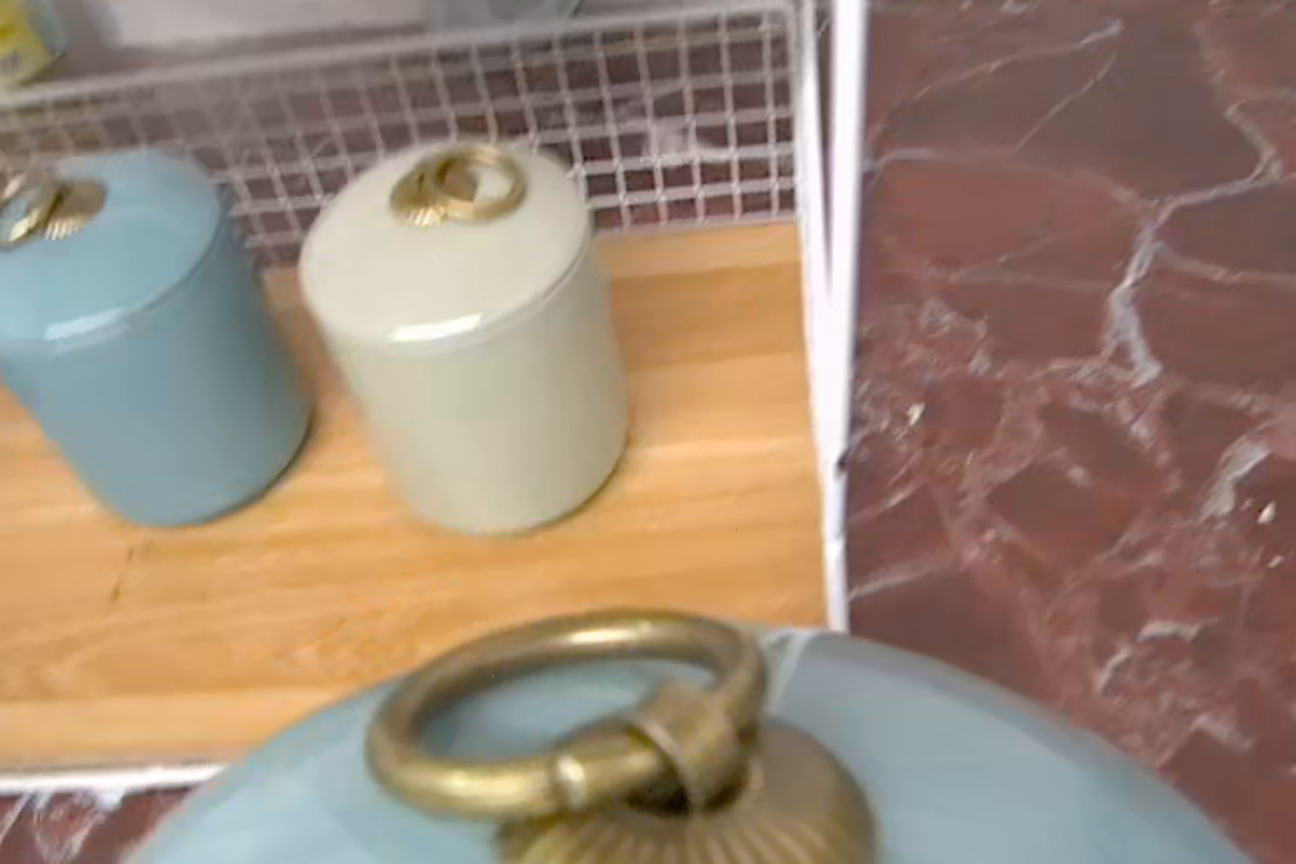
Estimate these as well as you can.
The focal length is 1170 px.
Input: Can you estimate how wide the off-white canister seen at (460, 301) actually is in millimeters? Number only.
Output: 70
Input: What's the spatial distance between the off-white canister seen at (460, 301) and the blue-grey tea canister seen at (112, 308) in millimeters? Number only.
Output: 96
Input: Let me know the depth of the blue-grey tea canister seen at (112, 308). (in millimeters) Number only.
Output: 301
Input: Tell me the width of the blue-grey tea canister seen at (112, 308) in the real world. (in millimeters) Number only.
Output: 69
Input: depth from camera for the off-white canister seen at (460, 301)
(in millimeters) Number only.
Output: 279
